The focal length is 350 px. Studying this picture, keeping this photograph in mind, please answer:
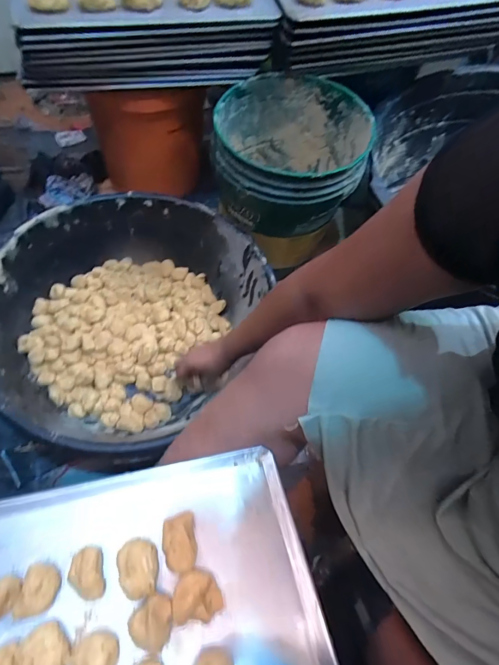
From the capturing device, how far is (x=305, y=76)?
0.722 metres

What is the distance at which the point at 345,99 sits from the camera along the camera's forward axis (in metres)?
0.718

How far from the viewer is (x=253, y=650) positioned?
27.9 cm

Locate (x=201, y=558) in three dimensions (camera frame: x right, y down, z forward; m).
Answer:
(-0.044, 0.203, 0.306)

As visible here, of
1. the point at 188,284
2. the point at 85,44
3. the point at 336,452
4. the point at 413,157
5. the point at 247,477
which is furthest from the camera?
the point at 413,157

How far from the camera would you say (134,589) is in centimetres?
26.9

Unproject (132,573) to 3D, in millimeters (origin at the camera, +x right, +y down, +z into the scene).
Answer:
(-97, 199, 275)

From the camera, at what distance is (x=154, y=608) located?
26.6 centimetres

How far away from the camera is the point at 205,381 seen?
2.155 feet

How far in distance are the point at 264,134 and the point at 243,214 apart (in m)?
0.221

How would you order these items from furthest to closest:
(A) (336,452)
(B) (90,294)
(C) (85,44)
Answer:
(B) (90,294), (C) (85,44), (A) (336,452)

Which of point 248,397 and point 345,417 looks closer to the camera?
point 345,417

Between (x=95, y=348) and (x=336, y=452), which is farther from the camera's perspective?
(x=95, y=348)

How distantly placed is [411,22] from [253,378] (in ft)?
2.388

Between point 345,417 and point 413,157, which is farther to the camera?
point 413,157

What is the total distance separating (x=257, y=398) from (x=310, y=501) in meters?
0.350

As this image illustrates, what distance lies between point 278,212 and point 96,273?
17.12 inches

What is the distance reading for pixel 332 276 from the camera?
1.273 feet

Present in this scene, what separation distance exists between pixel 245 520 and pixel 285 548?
0.042 m

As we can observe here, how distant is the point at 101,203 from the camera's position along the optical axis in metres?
0.749

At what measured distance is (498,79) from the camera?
896 millimetres

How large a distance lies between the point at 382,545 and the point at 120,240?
2.486ft

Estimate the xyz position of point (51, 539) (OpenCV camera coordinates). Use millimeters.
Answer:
(-179, 187, 294)
